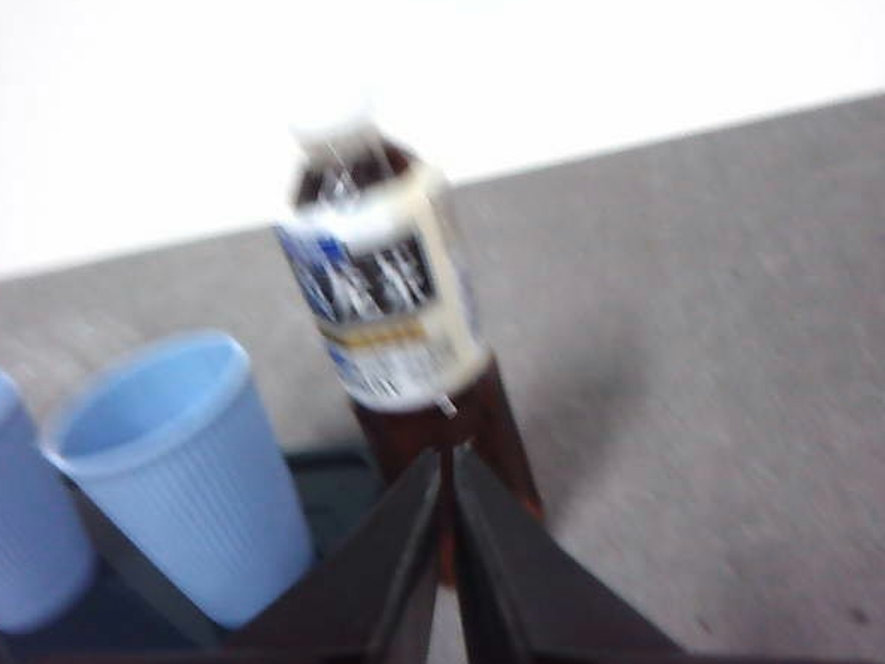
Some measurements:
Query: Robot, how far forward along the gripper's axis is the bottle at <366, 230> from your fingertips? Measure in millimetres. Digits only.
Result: 91
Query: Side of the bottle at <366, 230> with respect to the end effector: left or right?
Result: left
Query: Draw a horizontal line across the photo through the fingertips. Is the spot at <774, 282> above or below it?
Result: above
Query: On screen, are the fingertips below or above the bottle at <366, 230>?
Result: below
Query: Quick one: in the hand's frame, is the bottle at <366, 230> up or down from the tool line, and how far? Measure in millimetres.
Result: up: 22
